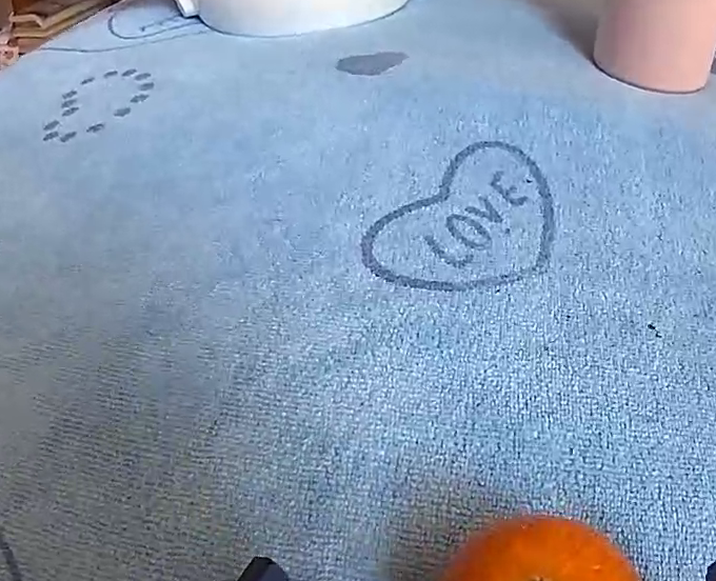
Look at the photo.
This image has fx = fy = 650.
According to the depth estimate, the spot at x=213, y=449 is 15.1 cm from the camera.
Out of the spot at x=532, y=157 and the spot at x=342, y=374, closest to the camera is the spot at x=342, y=374.
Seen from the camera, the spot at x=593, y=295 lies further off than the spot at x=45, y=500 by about 4.1 cm.
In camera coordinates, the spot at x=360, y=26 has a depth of 33.8 cm.
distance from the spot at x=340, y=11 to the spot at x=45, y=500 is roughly 28.9 cm
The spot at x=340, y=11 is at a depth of 33.7 cm.
